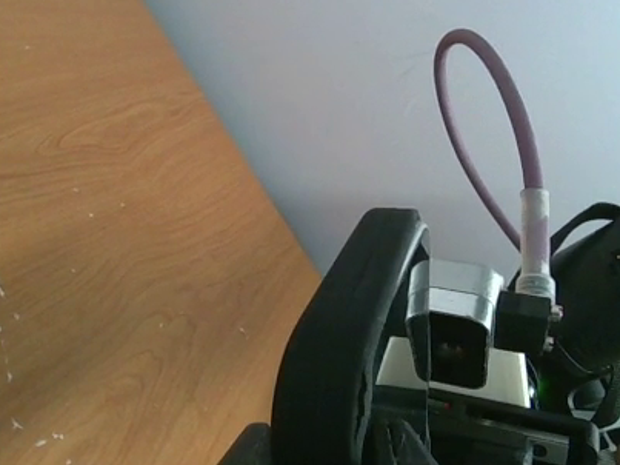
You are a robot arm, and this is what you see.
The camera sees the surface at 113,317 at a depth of 44.6 cm.
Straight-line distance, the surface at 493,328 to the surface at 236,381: 38.1 cm.
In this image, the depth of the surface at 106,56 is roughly 60.9 cm.
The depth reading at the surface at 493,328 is 19.1 cm.
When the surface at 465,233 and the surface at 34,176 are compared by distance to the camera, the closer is the surface at 34,176.
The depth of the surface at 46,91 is 50.3 cm.
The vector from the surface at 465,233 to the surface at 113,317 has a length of 47.7 cm.
